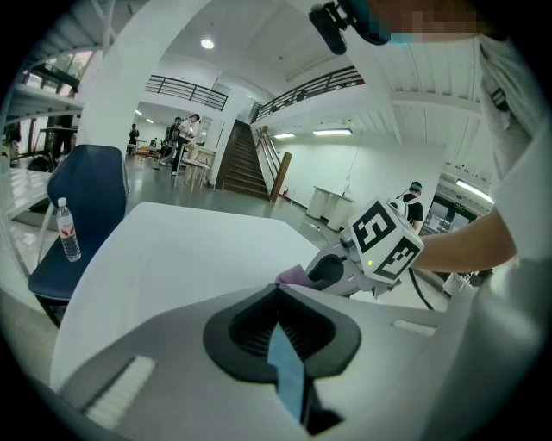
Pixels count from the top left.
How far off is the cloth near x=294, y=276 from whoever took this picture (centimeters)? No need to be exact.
roughly 20 centimeters
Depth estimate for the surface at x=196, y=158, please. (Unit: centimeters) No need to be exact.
roughly 216 centimeters
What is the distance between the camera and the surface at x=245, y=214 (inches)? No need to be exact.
roughly 67 inches
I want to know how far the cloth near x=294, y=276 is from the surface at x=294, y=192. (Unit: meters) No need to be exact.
roughly 3.85 meters
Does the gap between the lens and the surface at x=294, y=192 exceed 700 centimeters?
no
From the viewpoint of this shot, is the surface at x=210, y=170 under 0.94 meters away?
no
